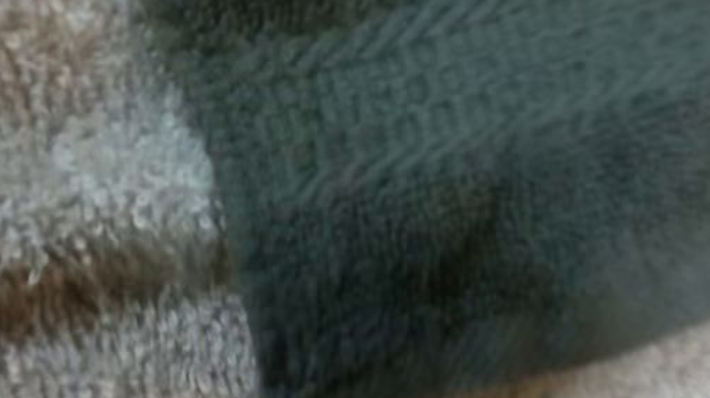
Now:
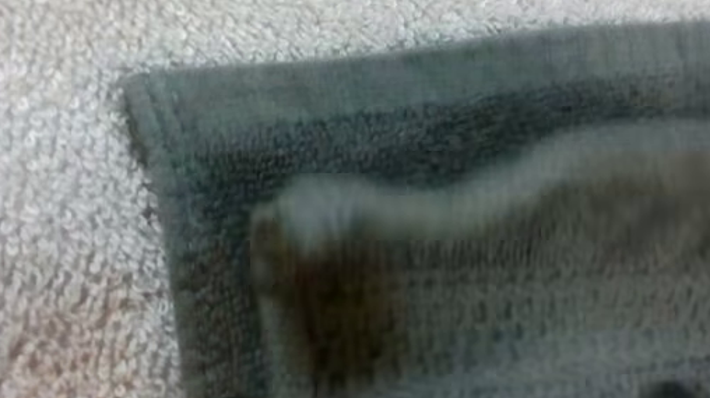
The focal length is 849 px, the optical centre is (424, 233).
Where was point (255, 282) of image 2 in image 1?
moved
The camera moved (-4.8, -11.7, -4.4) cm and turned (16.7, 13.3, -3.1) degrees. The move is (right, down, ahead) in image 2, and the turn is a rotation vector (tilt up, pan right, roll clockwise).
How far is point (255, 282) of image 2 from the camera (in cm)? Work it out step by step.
Match in image 1: it moved, so can't triangulate
Estimated depth ≈ 11.9 cm
